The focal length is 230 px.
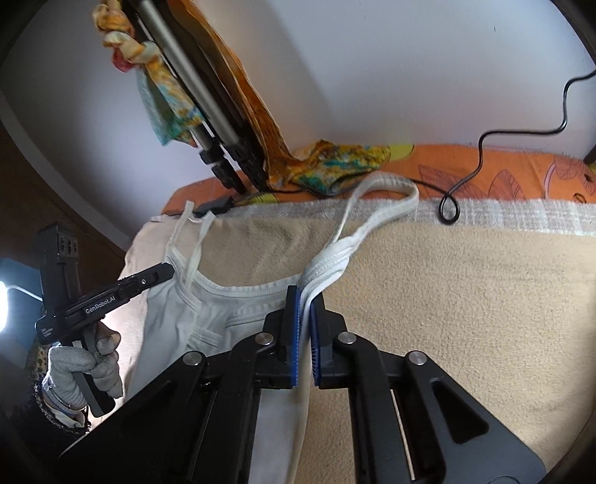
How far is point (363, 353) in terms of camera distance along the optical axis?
0.07 metres

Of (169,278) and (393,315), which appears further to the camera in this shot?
(169,278)

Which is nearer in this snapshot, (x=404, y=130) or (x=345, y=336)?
(x=345, y=336)

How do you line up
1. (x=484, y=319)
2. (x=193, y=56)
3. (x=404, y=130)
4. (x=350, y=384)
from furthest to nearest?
(x=404, y=130)
(x=193, y=56)
(x=484, y=319)
(x=350, y=384)

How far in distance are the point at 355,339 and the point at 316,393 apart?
0.264ft

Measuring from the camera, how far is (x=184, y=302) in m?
0.20

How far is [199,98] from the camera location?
0.581ft

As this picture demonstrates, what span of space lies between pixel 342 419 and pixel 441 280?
110mm

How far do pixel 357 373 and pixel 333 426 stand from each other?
0.294 feet

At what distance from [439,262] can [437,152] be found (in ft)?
0.43

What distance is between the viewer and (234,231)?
9.51 inches

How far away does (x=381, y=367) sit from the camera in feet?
0.20

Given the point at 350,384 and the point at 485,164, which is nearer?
the point at 350,384

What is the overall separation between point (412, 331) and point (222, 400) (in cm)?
11.6

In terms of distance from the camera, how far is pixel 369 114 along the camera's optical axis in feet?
0.67

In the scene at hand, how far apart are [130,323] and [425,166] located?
1.424 feet

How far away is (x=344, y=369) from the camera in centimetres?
6.7

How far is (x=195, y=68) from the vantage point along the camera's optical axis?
15.6cm

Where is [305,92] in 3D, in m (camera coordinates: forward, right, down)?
(0.204, 0.008, -0.153)

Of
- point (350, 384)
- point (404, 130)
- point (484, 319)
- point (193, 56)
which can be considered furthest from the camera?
point (404, 130)

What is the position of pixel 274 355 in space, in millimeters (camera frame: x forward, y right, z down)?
(73, -8, 40)

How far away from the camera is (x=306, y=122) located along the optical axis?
0.24 m

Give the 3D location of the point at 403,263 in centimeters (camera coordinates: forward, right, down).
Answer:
(14.8, 7.4, 1.6)
